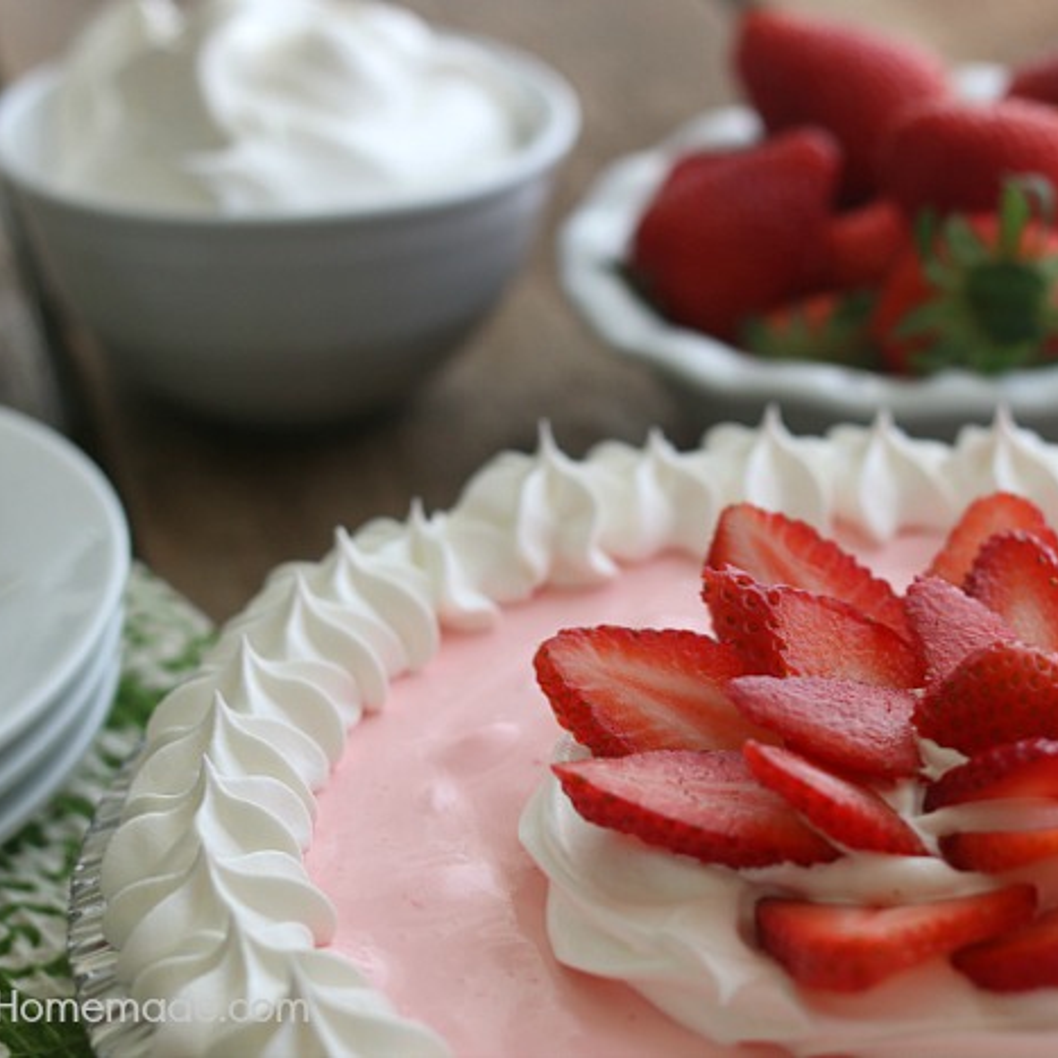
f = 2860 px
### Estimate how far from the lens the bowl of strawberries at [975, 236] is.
Approximately 53.3 cm.

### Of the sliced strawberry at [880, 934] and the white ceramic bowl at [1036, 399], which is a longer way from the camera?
The white ceramic bowl.

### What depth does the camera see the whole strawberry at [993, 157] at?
Approximately 54.4 cm.

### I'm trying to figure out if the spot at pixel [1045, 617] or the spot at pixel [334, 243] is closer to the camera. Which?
The spot at pixel [1045, 617].

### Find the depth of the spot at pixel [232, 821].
Approximately 40.2 cm.

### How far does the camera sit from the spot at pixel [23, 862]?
Approximately 44.1 cm.

